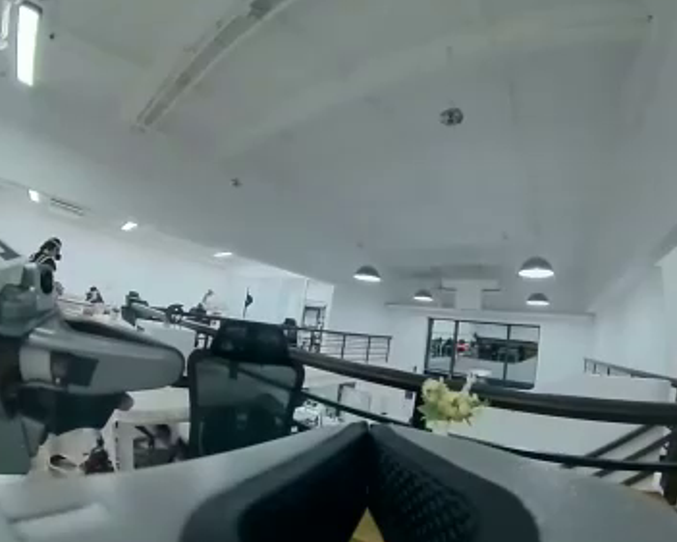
camera proximity point (x=301, y=245) vs point (x=460, y=31) - Point (x=460, y=31)
Distance (point (x=423, y=276), point (x=460, y=31)) - 464 cm
point (x=211, y=197) camera depth - 448 cm
depth at point (x=423, y=276) - 594 cm
straight-line distance point (x=301, y=245) to point (x=612, y=105) - 499 cm
range to point (x=612, y=105) - 189 cm
sensor-to-point (x=475, y=70) distance - 215 cm
real distance point (x=211, y=197) to point (x=606, y=89) - 518 cm
